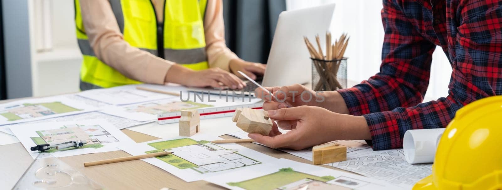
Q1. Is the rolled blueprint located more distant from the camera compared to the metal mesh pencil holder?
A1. No.

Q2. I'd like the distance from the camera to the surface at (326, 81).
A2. 1.48m.

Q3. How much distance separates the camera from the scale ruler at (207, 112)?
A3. 1.29m.

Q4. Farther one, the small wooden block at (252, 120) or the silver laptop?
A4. The silver laptop.

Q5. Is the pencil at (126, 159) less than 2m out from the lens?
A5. Yes.

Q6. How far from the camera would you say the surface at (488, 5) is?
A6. 1.04m.

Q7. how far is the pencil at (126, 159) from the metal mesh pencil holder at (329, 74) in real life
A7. 0.58m.

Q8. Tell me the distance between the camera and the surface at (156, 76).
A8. 1.62m.

